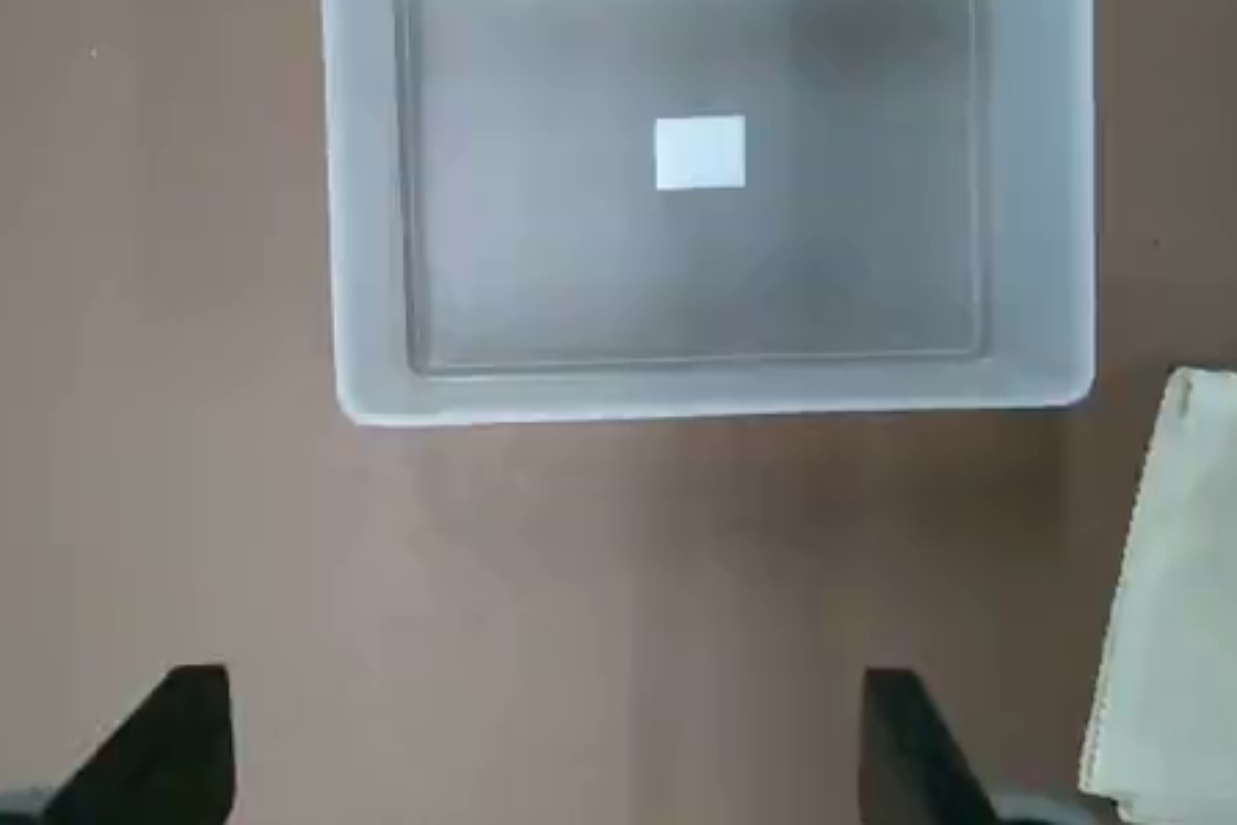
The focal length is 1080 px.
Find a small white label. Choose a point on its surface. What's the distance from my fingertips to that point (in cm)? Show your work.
Where the fingertips would meet: at (552, 685), depth: about 15.6 cm
Small white label: at (699, 150), depth: about 55.2 cm
Forward = object depth - fingertip depth = 55.2 - 15.6 = 39.6 cm
Right of the fingertips: about 5.5 cm
Down from the fingertips: about -14.7 cm
Distance = sqrt(forward^2 + right^2 + down^2) = sqrt(39.6^2 + 5.5^2 + (-14.7)^2) = 42.6 cm
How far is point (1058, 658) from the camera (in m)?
0.563
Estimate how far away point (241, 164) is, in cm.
55.0
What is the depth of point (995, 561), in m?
0.560
